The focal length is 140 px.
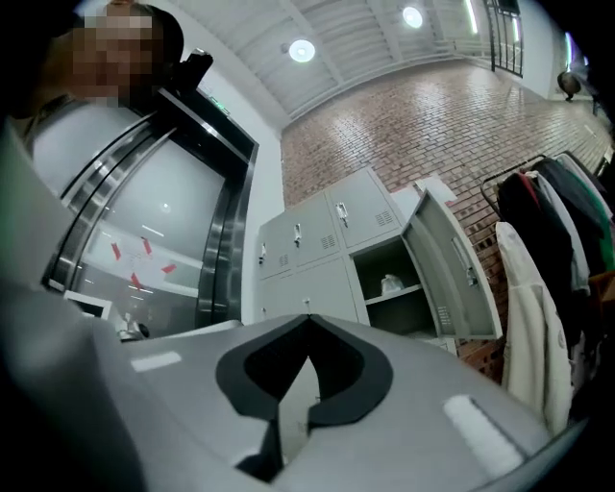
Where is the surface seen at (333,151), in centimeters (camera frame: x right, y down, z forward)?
(31.1, -115.9, 161.7)

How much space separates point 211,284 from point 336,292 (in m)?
0.804

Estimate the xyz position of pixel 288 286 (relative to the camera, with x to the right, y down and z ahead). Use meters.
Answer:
(-0.107, 0.226, 0.748)

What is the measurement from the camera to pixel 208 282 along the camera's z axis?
0.823 m

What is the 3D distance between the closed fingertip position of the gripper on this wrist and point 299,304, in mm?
620

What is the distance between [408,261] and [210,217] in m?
1.399

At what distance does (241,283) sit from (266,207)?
865 mm

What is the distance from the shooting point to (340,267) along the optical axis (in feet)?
2.082

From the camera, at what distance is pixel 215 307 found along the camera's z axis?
759 millimetres

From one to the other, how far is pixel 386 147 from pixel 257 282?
5.542ft

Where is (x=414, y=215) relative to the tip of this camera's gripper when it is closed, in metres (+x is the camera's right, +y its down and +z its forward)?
(0.359, -0.148, 0.311)

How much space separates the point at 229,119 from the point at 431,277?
228.0cm

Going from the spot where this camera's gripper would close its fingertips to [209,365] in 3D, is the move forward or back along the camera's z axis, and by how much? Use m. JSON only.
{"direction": "back", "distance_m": 0.065}

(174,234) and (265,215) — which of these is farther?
(265,215)

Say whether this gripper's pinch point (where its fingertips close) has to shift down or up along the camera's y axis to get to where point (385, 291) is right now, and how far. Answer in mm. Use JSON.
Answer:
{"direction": "down", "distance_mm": 148}

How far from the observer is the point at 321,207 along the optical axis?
2.729 feet

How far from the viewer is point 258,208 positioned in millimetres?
1290

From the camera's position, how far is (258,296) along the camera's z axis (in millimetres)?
843

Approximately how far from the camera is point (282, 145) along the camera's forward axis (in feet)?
8.491

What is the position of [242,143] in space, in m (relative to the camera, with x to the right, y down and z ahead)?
(-0.861, -1.308, 1.568)

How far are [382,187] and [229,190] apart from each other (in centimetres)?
132.8

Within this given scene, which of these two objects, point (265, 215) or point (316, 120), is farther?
point (316, 120)

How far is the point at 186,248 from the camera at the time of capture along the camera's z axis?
78.0cm

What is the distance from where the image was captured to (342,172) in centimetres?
140.7

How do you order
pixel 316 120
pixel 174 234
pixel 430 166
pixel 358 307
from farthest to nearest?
pixel 316 120 → pixel 430 166 → pixel 174 234 → pixel 358 307

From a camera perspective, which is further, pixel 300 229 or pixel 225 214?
pixel 225 214

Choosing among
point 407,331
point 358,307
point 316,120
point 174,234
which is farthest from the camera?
point 316,120
